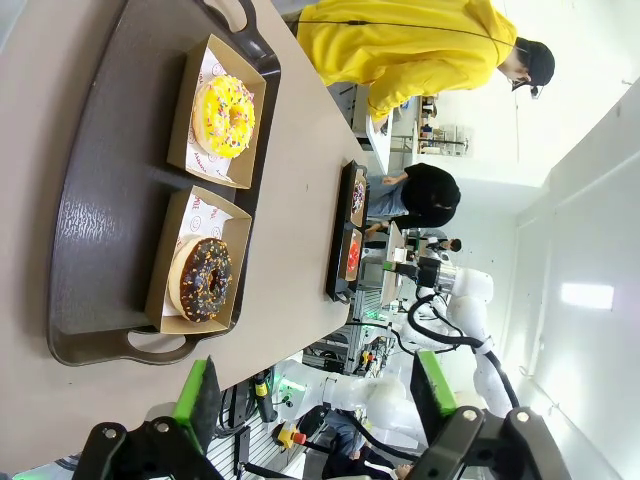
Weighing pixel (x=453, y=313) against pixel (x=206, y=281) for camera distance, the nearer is pixel (x=206, y=281).
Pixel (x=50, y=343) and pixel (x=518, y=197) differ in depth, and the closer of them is pixel (x=50, y=343).
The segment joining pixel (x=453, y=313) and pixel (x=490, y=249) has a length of 396 cm.
